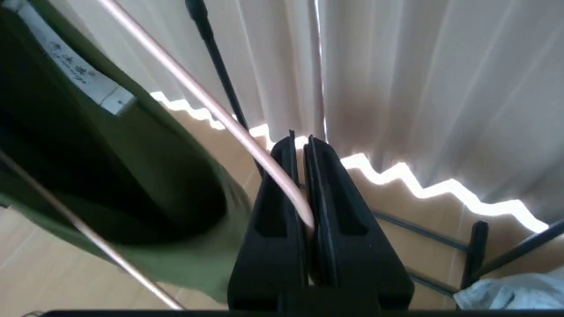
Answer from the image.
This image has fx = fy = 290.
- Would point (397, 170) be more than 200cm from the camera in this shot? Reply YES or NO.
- NO
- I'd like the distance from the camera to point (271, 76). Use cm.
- approximately 88.1cm
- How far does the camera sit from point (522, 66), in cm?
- approximately 60.8cm
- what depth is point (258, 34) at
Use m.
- approximately 0.759m
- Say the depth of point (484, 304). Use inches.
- approximately 22.3in
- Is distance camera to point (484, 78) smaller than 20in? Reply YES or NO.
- NO
